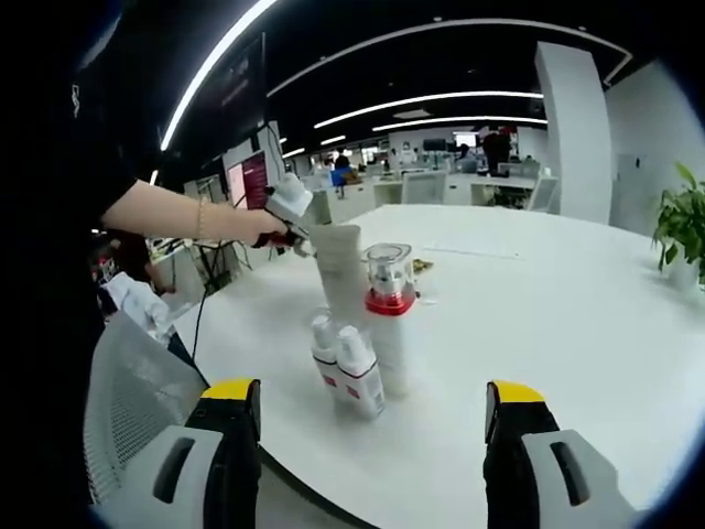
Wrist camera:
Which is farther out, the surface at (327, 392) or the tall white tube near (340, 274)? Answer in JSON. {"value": "surface at (327, 392)"}
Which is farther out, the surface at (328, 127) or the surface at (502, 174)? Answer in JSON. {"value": "surface at (328, 127)"}
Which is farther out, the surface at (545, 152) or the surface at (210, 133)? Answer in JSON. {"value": "surface at (545, 152)"}
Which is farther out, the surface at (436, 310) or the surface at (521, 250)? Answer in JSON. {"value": "surface at (521, 250)"}
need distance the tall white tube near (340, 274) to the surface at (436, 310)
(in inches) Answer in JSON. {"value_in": 8.6}
